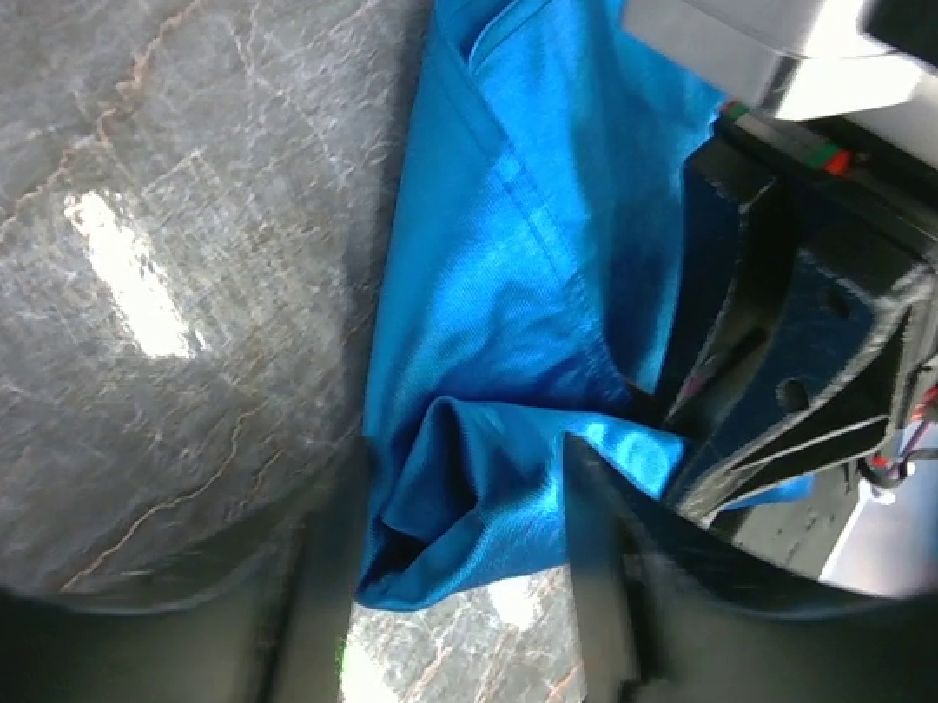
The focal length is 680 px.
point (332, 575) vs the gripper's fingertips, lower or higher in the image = lower
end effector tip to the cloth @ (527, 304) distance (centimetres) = 5
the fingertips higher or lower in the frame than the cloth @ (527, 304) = lower
